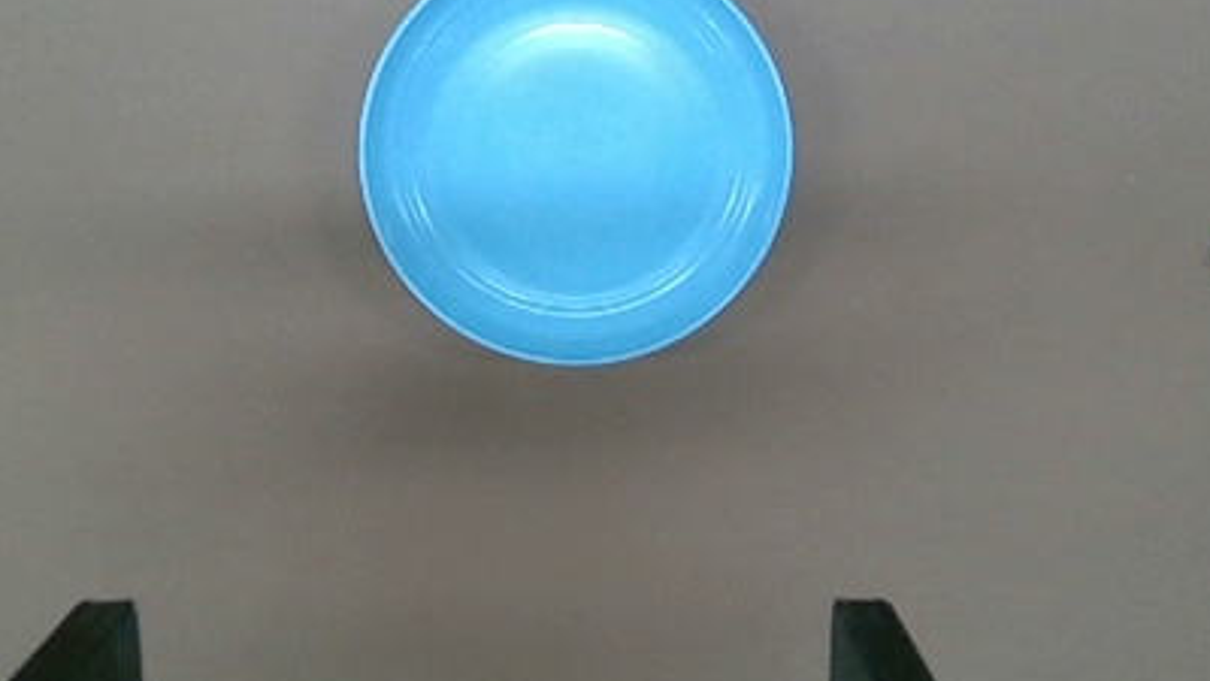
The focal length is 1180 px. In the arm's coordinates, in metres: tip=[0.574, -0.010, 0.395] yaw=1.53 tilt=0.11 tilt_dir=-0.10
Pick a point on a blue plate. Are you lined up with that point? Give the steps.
Blue plate: pixel (576, 140)
Going straight down, the gripper lands at: (546, 148)
Error right in the picture ≈ 0.014 m
Error up in the picture ≈ 0.004 m
Picture right, in the arm's axes = (cos(yaw), sin(yaw)) = (cos(1.53), sin(1.53)) = (0.041, 0.999)
Picture up, in the arm's axes = (-sin(yaw), cos(yaw)) = (-0.999, 0.041)
Move = error right × picture right + error up × picture up = 0.014 × (0.041, 0.999) + 0.004 × (-0.999, 0.041) = (-0.003, 0.014) m
Target = tip + move = (0.574, -0.010) + (-0.003, 0.014) = (0.571, 0.004) m
Distance to move = √((-0.003)² + 0.014²) = 0.014 m
Lined up (within 0.02 m)? 0.014 < 0.02, so yes
